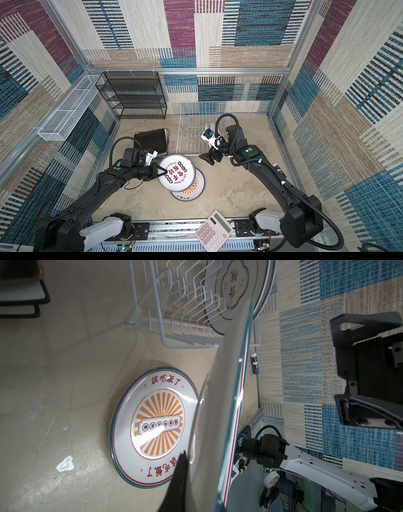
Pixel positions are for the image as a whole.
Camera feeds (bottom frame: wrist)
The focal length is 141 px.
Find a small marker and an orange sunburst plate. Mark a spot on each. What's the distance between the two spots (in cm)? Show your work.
Small marker: at (254, 362), depth: about 64.6 cm
Orange sunburst plate: at (152, 426), depth: about 25.8 cm
Offset in the image plane: about 38.8 cm
Depth offset = 64.6 - 25.8 = 38.8 cm
Straight-line distance = sqrt(offset in the image plane^2 + depth offset^2) = sqrt(38.8^2 + 38.8^2) = 54.9 cm
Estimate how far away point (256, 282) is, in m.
0.243
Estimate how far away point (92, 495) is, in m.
0.195
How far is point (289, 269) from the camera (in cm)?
60.3
